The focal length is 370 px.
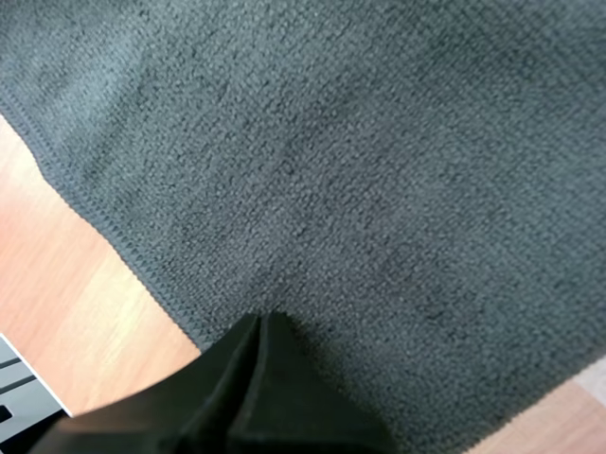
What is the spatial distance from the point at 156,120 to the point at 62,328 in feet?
0.309

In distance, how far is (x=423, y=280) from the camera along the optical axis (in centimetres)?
9.7

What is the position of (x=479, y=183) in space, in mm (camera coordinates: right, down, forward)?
(44, -12, 94)

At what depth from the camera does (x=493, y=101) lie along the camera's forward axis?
0.304 feet

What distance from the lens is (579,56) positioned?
8.7 cm

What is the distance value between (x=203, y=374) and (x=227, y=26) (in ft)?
0.324

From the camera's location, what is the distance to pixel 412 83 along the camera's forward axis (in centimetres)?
9.7

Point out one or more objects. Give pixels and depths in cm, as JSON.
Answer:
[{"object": "towel", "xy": [379, 161], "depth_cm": 10.0}]

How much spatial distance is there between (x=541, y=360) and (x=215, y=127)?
0.110 m

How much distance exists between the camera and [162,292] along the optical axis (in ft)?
0.399

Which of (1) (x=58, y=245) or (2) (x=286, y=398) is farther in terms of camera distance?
(1) (x=58, y=245)

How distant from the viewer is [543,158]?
0.090m

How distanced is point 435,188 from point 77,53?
0.131 m

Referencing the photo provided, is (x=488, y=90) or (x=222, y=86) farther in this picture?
(x=222, y=86)

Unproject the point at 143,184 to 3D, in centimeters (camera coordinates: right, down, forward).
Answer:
(-5.6, -1.6, 12.4)

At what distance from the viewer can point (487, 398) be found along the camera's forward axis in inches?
3.58

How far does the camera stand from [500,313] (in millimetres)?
91

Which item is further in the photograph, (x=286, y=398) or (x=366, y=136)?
(x=366, y=136)
